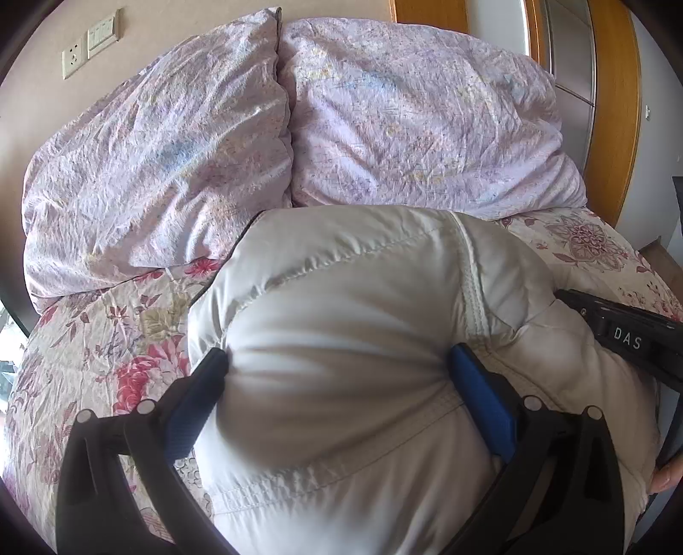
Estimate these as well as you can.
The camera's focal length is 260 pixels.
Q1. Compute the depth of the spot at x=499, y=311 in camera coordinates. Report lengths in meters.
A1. 0.106 m.

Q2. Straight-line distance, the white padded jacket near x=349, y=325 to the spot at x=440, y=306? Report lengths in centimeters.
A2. 4.2 cm.

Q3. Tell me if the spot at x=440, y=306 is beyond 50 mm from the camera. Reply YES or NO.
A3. YES.

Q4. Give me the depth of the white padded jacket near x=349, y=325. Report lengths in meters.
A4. 0.094 m.

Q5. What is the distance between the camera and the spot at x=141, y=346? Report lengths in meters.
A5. 0.209 m.

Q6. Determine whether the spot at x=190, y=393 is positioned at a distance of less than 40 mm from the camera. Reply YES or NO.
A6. NO.

